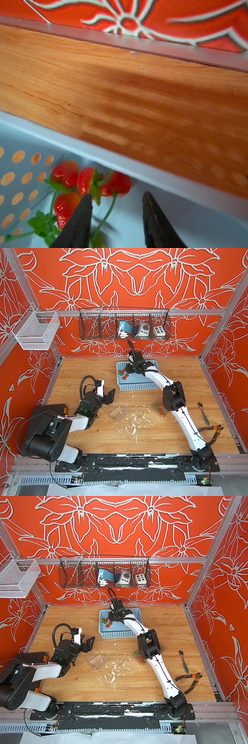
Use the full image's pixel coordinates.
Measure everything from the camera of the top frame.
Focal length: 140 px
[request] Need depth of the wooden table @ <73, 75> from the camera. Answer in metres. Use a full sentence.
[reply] The wooden table @ <73, 75> has a depth from the camera of 0.186 m.
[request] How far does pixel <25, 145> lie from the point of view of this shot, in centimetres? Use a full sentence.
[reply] The range from the camera to pixel <25, 145> is 10.0 cm.
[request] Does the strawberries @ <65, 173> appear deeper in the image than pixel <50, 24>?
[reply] no
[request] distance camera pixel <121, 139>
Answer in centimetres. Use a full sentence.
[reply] The camera is separated from pixel <121, 139> by 14.8 cm.
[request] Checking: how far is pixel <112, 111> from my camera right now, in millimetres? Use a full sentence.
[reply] From the viewpoint of this photo, pixel <112, 111> is 160 mm away.
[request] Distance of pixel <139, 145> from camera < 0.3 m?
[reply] yes
